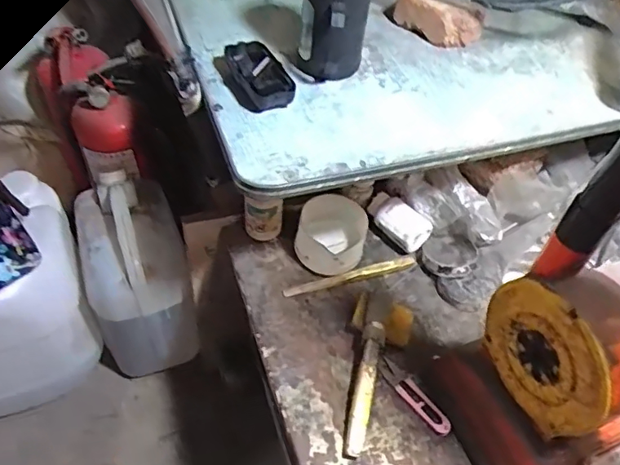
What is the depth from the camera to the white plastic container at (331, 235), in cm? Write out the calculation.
Edge pixels: (331, 193), (331, 276)
True size across the view ≈ 10.8 cm
Apparent size = 276 - 193 = 83 px
Focal length ≈ 530 px
Depth = focal length * true size / apparent size = 530 * 10.8 / 83 = 69.0 cm
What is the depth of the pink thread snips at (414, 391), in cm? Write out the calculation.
Edge pixels: (381, 358), (447, 434)
True size across the view ≈ 11.3 cm
Apparent size = sqrt((447 - 381)^2 + (434 - 358)^2) = 101 px
Depth = focal length * true size / apparent size = 530 * 11.3 / 101 = 59.3 cm
